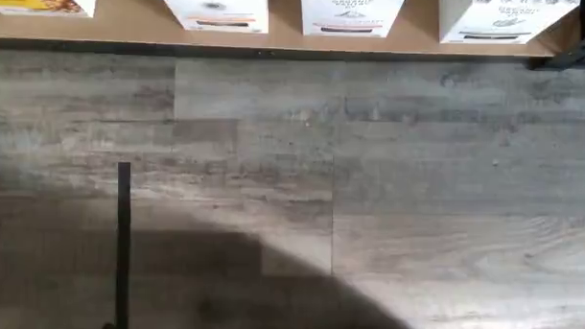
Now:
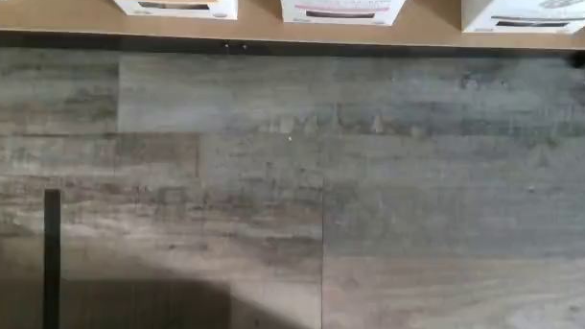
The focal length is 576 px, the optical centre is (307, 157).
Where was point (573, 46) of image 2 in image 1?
[527, 53]
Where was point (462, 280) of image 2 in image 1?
[440, 234]
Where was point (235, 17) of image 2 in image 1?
[266, 31]
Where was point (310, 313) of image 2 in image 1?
[323, 257]
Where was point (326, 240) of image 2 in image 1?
[335, 202]
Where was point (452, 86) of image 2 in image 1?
[434, 84]
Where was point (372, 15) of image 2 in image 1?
[370, 30]
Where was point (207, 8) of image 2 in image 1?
[247, 25]
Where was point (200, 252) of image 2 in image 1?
[238, 211]
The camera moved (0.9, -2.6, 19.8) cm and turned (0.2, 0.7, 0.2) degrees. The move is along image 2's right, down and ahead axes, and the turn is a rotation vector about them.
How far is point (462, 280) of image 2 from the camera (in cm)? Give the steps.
Match in image 1: (440, 234)
Lens distortion: small
Corrected for the turn = (440, 234) rotated by (-0.2, -0.7, -0.2) degrees = (433, 235)
Shift in y = 235 - 280 = -45 px
Pixels from centre = 235 - 157 = 78 px
Depth = (focal length * move down - pixels from centre * move ahead) / shift = (576 * (-2.6) - 78 * 19.8) / (-45) = (-1497.6 - 1544.4) / (-45) = -3042 / (-45) = 67.6 cm
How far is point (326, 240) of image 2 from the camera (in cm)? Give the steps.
Match in image 1: (335, 202)
Lens distortion: small
Corrected for the turn = (335, 202) rotated by (-0.2, -0.7, -0.2) degrees = (328, 204)
Shift in y = 204 - 240 = -36 px
Pixels from centre = 204 - 157 = 47 px
Depth = (focal length * move down - pixels from centre * move ahead) / shift = (576 * (-2.6) - 47 * 19.8) / (-36) = (-1497.6 - 930.6) / (-36) = -2428.2 / (-36) = 67.4 cm
